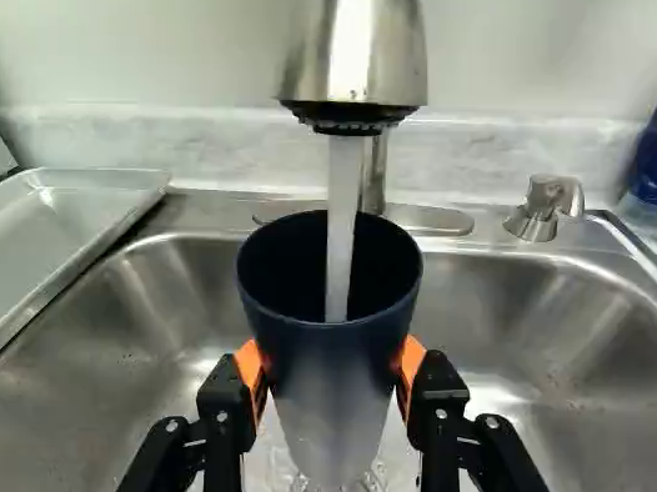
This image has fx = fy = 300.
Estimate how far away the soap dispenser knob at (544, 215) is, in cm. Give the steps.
Real size ~ 7.5 cm
Opposite edges: (529, 241), (568, 176)
Size in the image = sqrt((568 - 529)**2 + (241 - 176)**2) = 76 px
Depth = focal length * real size / size in the image = 300 * 7.5 / 76 = 29.6 cm
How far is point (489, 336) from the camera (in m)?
0.373
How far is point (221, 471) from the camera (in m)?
0.102
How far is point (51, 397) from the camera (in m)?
0.261
